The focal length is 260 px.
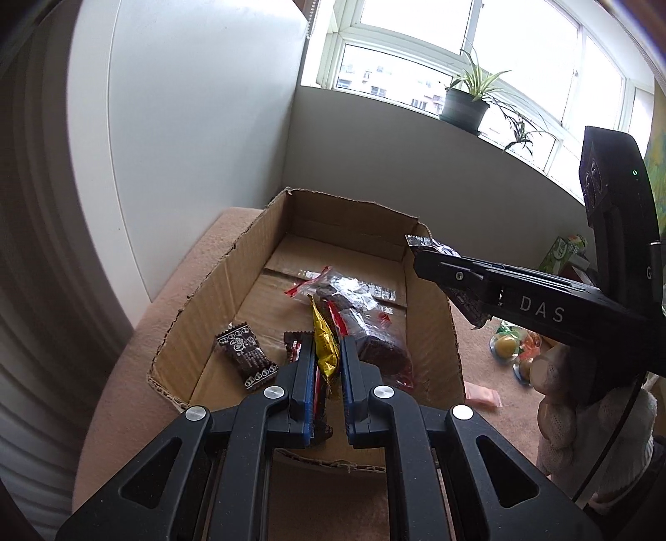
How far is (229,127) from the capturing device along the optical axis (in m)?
0.290

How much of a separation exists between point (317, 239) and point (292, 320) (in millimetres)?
126

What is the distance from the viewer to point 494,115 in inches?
42.62

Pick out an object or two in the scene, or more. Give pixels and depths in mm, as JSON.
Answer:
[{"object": "small yellow candy packet", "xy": [325, 348], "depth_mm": 109}, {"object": "dark brown sachet", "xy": [246, 358], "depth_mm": 164}, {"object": "potted plant", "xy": [464, 106], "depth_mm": 540}]

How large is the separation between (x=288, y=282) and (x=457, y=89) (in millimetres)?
727

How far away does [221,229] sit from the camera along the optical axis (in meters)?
0.305

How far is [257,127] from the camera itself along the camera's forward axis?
39.5 cm

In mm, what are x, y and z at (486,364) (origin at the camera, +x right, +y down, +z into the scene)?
(163, 91, 217)

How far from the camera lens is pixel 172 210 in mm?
218

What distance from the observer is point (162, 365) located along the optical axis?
4.23 inches

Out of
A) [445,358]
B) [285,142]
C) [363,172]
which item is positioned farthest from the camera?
[363,172]

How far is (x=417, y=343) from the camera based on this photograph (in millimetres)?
199

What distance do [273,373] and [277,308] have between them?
6.8cm

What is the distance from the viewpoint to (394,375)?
0.574 feet

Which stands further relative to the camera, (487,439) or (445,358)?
(445,358)

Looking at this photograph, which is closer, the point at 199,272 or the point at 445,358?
the point at 445,358

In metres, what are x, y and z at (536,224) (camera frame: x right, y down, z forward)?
(0.795, -0.199, 0.724)

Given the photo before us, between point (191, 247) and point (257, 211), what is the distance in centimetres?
11.6
